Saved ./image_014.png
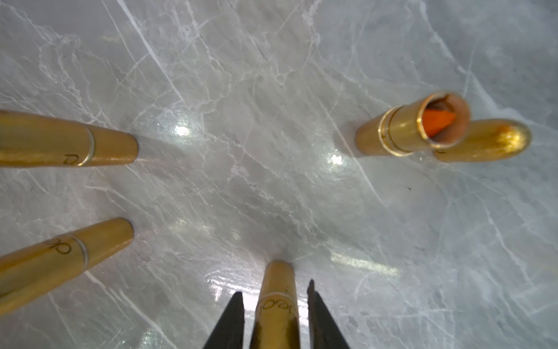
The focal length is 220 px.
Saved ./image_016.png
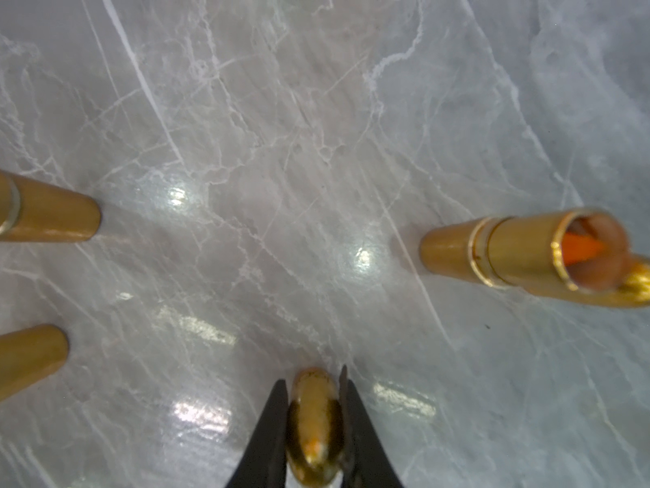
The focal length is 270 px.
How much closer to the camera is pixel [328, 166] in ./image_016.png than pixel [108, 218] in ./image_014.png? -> 0.024 m
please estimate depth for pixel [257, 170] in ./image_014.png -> 0.131 m
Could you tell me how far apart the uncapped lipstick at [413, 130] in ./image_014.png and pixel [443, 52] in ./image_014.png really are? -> 0.083 m
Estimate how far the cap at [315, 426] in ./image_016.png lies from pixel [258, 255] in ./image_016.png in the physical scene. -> 0.058 m
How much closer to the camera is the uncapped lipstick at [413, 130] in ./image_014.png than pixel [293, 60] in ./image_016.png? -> 0.036 m
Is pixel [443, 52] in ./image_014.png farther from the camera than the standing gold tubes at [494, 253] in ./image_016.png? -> yes
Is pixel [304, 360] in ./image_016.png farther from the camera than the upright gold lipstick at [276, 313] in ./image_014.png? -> yes
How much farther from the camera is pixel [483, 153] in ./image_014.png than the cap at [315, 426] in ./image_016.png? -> 0.022 m
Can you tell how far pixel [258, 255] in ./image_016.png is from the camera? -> 0.108 m
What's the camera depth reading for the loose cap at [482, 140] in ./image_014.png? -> 0.099 m
